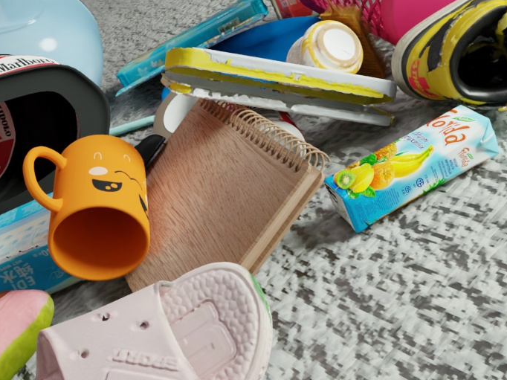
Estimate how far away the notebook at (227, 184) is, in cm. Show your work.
Endpoints: (243, 106), (131, 291)
Real size ≈ 17.2 cm
Size in pixels = √((243 - 131)² + (291 - 106)²) = 216 px
Focal length ≈ 680 px
Distance = focal length · real size / size in pixels = 680 · 17.2 / 216 = 54.1 cm
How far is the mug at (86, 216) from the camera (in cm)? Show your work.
Endpoints: (89, 135), (89, 281)
Real size ≈ 11.8 cm
Size in pixels = 281 - 135 = 146 px
Distance = focal length · real size / size in pixels = 680 · 11.8 / 146 = 55.0 cm
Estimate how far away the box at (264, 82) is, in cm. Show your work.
Endpoints: (165, 64), (389, 102)
Real size ≈ 19.7 cm
Size in pixels = √((389 - 165)² + (102 - 64)²) = 227 px
Distance = focal length · real size / size in pixels = 680 · 19.7 / 227 = 59.0 cm
